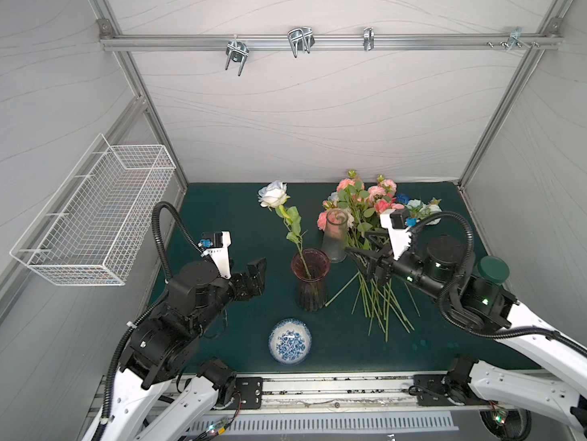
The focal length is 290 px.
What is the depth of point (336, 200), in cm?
112.6
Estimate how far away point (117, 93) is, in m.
0.87
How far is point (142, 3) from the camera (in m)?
0.78
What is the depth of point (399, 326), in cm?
86.1
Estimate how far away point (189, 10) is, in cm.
78.8
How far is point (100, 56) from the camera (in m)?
0.80
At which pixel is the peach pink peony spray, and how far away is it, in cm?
(326, 205), 107.5 cm
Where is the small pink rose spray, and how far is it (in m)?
(350, 190), 1.108 m
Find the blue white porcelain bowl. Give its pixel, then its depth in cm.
(290, 340), 83.3 cm
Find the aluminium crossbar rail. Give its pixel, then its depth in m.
(107, 42), 0.792 m
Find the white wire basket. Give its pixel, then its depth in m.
(93, 237), 0.685 m
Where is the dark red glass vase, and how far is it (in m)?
(310, 265), 0.809 m
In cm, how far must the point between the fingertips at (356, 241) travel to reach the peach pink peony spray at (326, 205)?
44.5
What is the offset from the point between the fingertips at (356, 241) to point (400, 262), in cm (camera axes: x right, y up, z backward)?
7.3, -3.2, 8.3
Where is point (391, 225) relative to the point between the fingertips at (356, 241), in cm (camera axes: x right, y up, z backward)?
5.1, 4.1, 9.5
